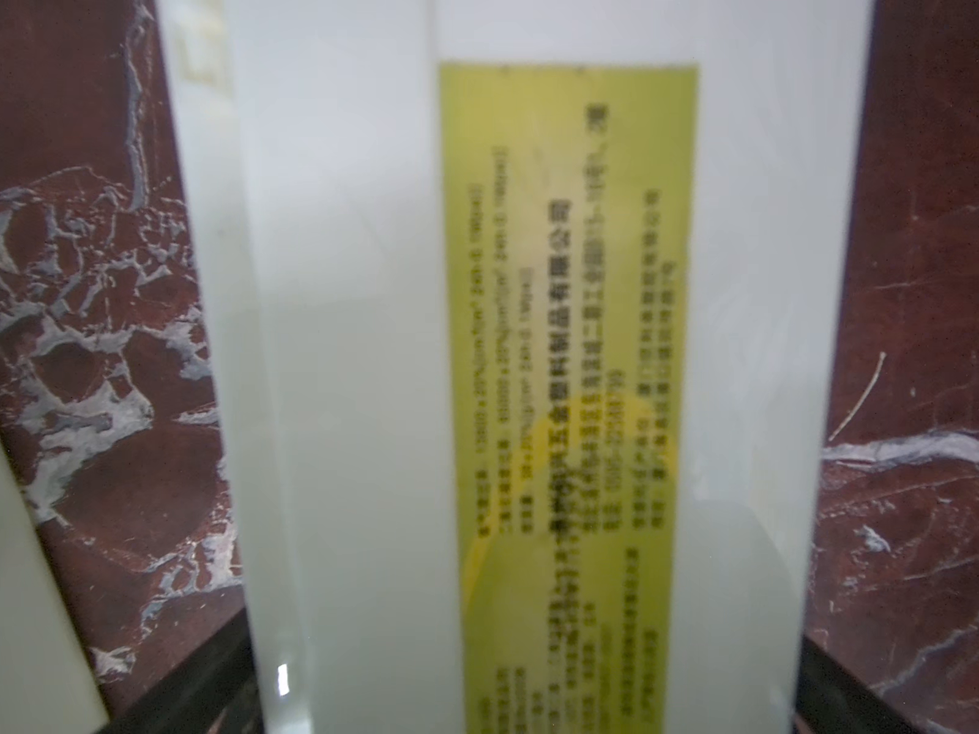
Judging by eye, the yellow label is 0.048 m from the camera.
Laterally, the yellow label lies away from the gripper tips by 0.007 m to the right.
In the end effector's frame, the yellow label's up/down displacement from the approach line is 0.087 m up.
